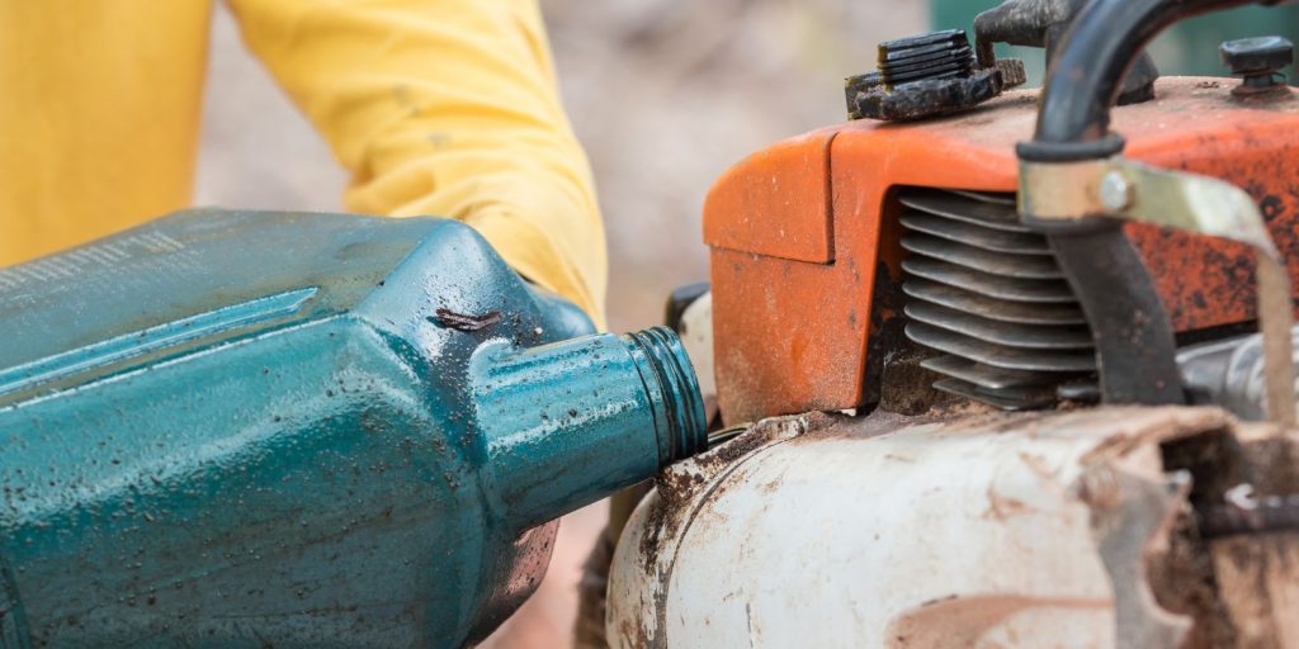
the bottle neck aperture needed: 1.9 inches
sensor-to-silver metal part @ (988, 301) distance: 22.8 inches
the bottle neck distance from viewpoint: 24.2 inches
